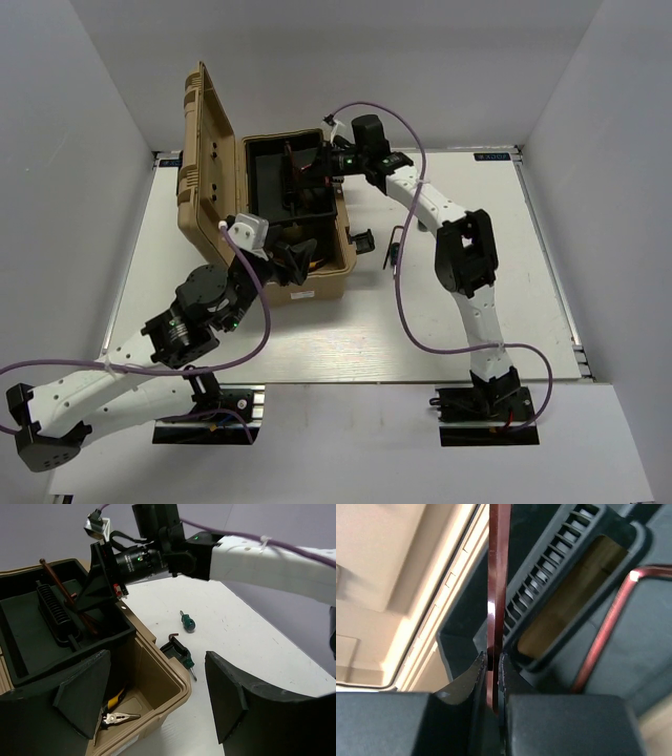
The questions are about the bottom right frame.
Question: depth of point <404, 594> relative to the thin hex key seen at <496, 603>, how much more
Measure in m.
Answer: approximately 0.162 meters

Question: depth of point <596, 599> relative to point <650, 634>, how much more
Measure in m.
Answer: approximately 0.024 meters

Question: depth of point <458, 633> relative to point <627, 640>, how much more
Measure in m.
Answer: approximately 0.132 meters

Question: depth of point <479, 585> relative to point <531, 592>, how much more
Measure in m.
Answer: approximately 0.092 meters

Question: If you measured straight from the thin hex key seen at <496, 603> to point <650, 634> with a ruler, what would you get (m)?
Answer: approximately 0.100 meters

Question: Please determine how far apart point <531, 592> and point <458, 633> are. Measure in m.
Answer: approximately 0.151 meters

